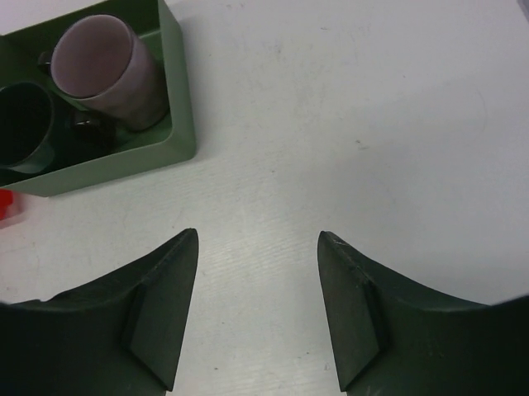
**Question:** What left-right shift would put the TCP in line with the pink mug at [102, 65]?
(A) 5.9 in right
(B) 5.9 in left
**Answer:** (B)

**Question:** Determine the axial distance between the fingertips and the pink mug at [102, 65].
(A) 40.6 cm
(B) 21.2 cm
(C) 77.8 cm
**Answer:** (B)

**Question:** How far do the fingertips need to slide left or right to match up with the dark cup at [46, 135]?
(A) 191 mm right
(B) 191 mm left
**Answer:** (B)

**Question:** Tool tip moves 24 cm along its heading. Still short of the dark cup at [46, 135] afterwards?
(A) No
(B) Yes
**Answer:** (A)

